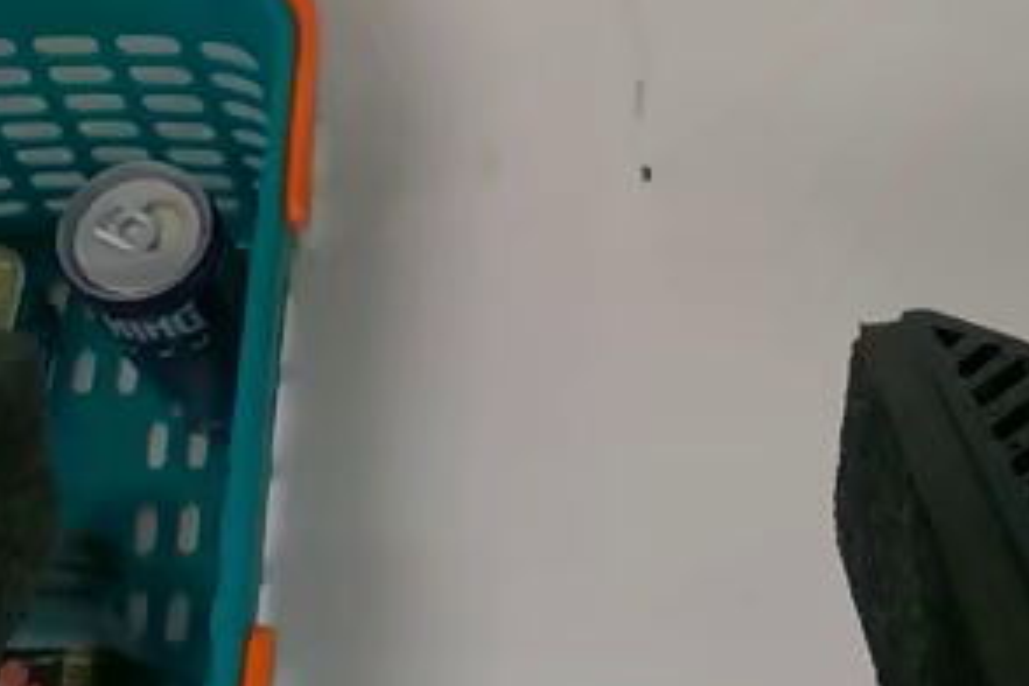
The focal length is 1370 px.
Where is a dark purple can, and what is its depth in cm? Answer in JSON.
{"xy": [145, 250], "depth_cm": 47.8}
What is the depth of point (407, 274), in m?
0.484
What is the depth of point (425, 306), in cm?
47.8
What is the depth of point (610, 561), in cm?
43.7
